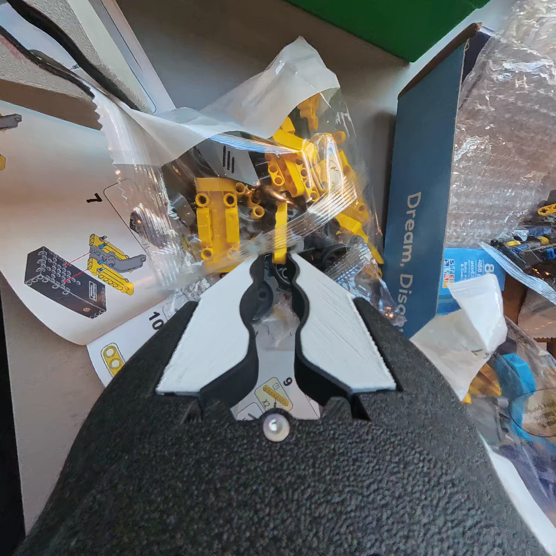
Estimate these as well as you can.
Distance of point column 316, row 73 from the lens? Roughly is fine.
5 inches.

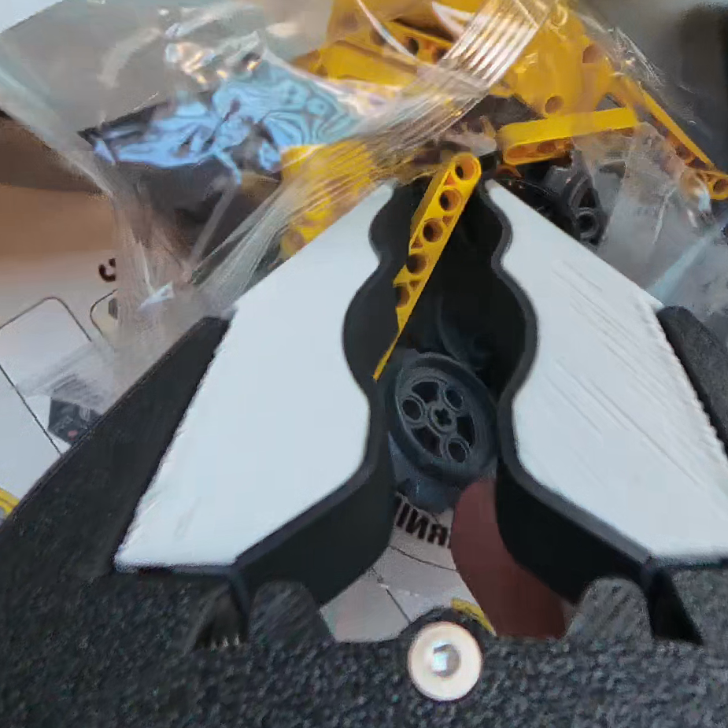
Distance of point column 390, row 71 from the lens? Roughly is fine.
5 inches.

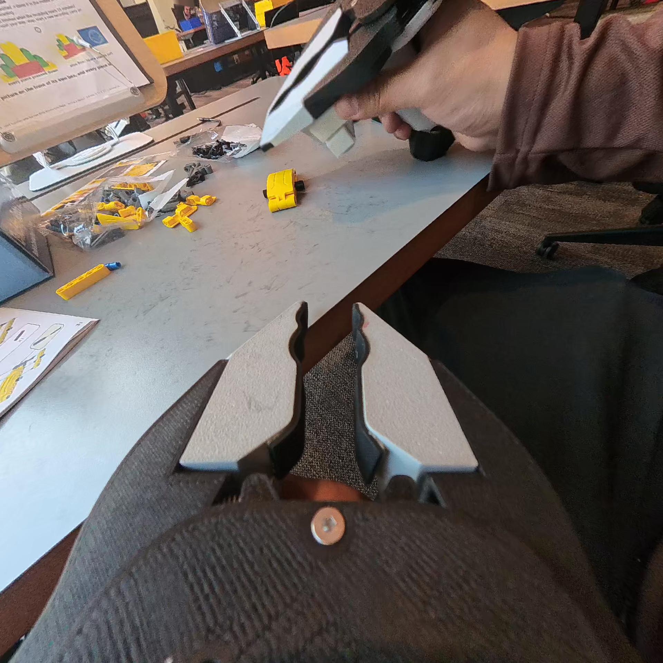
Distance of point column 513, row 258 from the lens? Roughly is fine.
42 inches.

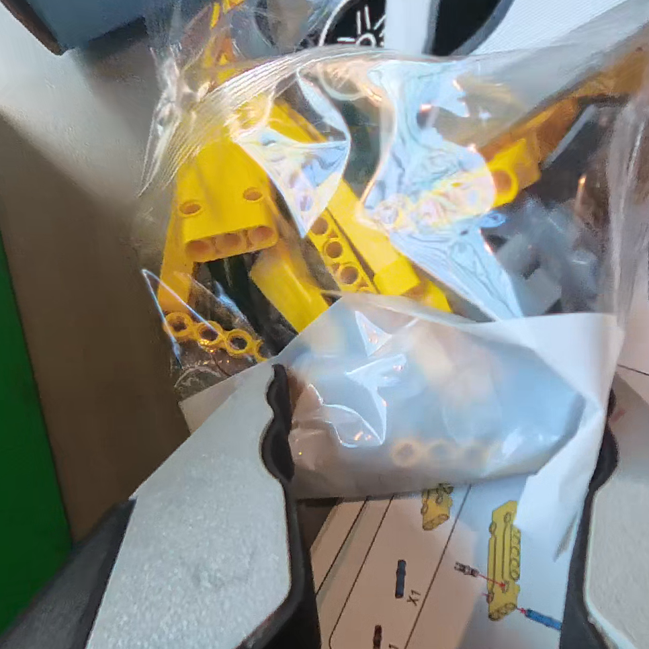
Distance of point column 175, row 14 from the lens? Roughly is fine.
9 inches.

